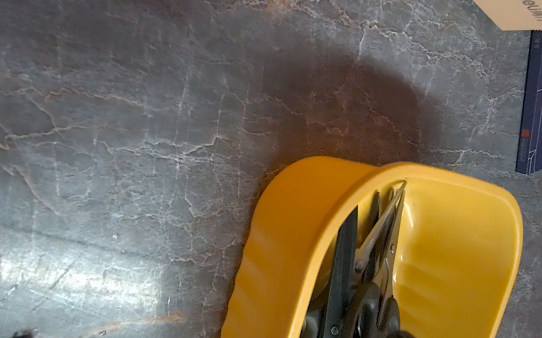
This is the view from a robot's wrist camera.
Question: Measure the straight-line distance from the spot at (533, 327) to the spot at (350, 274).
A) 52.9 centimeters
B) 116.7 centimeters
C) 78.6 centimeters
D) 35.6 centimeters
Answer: D

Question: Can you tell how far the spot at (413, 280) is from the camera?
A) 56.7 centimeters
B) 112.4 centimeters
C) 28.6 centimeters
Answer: C

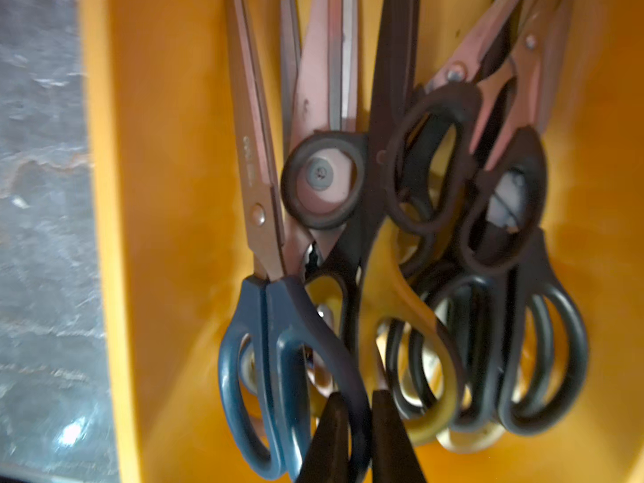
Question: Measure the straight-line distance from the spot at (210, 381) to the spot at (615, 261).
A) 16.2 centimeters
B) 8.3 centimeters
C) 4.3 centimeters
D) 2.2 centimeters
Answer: A

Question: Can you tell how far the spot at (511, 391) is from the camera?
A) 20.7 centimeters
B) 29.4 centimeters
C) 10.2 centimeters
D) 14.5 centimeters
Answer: C

